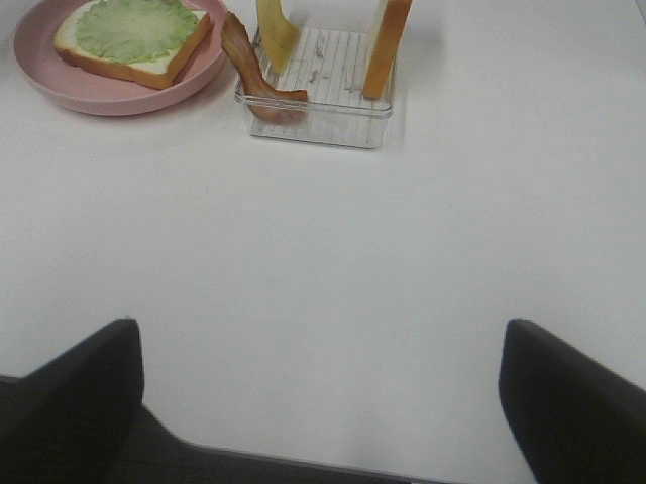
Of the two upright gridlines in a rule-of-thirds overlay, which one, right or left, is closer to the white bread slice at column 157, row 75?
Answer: left
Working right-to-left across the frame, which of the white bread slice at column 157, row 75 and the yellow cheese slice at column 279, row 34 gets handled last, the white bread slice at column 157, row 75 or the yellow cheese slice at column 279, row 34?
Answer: the white bread slice
